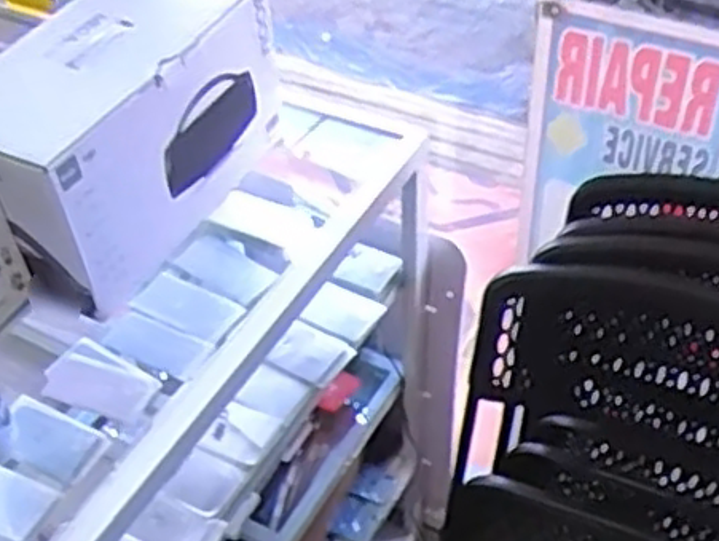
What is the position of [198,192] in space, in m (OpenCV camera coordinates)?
(-0.195, -0.093, 1.151)

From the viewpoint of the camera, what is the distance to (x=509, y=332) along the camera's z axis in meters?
1.20

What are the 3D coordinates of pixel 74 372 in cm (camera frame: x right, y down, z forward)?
(-40.4, 14.5, 132.1)

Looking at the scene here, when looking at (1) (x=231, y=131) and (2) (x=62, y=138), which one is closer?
(2) (x=62, y=138)

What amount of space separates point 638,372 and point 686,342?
75 mm

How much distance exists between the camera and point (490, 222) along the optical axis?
2.86m

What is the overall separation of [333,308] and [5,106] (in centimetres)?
53.9

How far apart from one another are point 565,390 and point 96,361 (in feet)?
2.15

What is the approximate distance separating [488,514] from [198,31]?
750 mm

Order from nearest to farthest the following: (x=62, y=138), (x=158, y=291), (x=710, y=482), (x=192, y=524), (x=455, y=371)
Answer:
(x=62, y=138), (x=192, y=524), (x=710, y=482), (x=158, y=291), (x=455, y=371)

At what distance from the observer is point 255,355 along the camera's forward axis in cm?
107.3

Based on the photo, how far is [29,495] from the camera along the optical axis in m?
1.18

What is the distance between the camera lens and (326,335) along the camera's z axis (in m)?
1.35

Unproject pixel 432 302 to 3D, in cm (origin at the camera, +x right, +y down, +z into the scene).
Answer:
(12.1, 5.4, 155.6)

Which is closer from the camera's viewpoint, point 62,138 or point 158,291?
point 62,138

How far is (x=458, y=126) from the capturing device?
2.92 metres

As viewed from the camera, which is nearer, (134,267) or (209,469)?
(134,267)

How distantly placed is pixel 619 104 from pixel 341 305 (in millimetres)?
466

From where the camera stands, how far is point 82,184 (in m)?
0.95

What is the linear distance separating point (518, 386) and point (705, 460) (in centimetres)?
27.3

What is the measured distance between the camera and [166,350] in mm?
1371

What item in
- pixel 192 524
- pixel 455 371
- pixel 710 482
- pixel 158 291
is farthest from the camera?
pixel 455 371

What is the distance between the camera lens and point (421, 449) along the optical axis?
6.050ft
